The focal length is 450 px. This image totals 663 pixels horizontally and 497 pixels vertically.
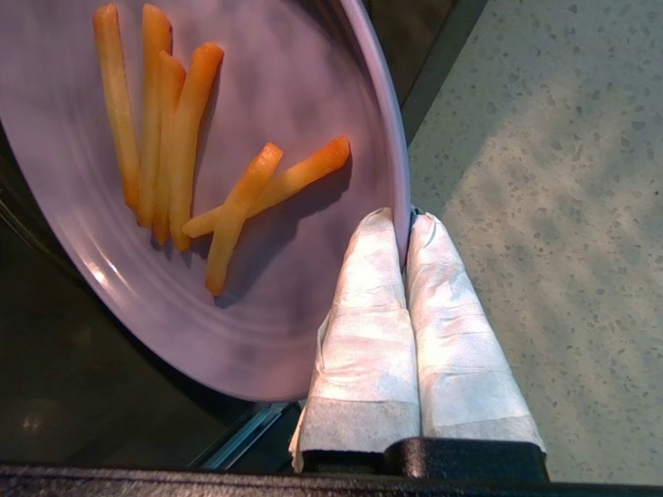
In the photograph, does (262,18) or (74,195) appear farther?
(74,195)

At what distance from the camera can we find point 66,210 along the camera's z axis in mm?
214

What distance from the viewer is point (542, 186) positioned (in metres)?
0.188

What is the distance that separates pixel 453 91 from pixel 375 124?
0.282 ft

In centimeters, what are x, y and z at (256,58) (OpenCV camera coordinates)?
(-2.5, -6.3, 14.8)

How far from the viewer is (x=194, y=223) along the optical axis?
0.609 ft

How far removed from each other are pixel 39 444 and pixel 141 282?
0.350 feet

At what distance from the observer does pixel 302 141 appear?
14.9 cm

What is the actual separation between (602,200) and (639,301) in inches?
1.89

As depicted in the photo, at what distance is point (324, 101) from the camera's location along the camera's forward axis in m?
0.138

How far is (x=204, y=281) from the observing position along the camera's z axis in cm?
20.3

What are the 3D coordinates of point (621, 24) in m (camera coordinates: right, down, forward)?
(0.108, -0.083, 0.157)

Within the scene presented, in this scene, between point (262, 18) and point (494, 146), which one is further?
point (494, 146)

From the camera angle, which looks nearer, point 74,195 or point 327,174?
point 327,174

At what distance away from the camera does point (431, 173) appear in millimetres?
211

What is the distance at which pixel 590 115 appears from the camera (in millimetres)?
171

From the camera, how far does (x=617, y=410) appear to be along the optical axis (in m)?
0.203

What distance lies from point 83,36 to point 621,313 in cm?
25.4

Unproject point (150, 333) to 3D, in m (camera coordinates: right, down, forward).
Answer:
(-0.084, 0.040, 0.211)

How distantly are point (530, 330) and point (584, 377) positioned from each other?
1.32 inches

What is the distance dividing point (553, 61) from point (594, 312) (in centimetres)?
11.1
